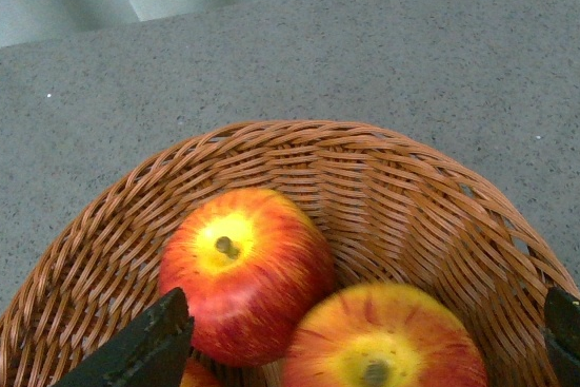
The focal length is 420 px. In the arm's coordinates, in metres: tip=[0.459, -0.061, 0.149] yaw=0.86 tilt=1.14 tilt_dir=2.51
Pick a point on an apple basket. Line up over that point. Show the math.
Apple basket: pixel (401, 212)
Going straight down, the gripper lands at: (366, 341)
Gap right in the image ~ 0.019 m
Gap up in the image ~ 0.073 m
Image right, in the arm's axes = (cos(yaw), sin(yaw)) = (cos(0.86), sin(0.86)) = (0.652, 0.758)
Image up, in the arm's axes = (-sin(yaw), cos(yaw)) = (-0.758, 0.652)
Move = gap right * image right + gap up * image up = 0.019 * (0.652, 0.758) + 0.073 * (-0.758, 0.652) = (-0.043, 0.062) m
New position = tip + move = (0.459, -0.061) + (-0.043, 0.062) = (0.416, 0.001) m
Length of the move = sqrt((-0.043)**2 + 0.062**2) = 0.075 m
Lined up before moving (within 0.02 m)? 0.075 >= 0.02, so no
